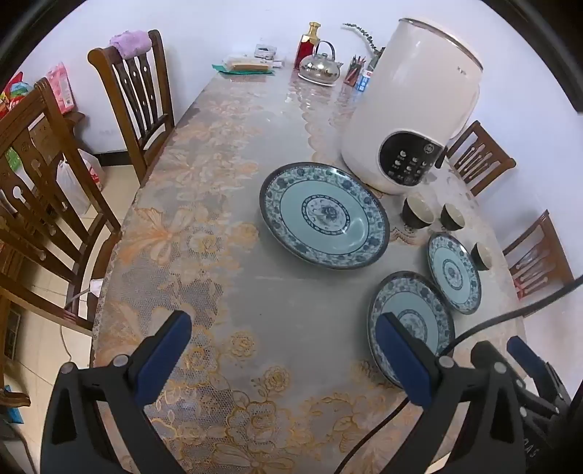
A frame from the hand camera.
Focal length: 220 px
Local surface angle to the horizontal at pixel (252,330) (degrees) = 0 deg
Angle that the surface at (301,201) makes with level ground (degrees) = 3 deg
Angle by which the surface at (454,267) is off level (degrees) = 1 deg
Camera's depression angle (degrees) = 53 deg
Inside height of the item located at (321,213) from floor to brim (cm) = 1.4 centimeters
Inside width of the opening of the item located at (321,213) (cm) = 16.1 centimeters
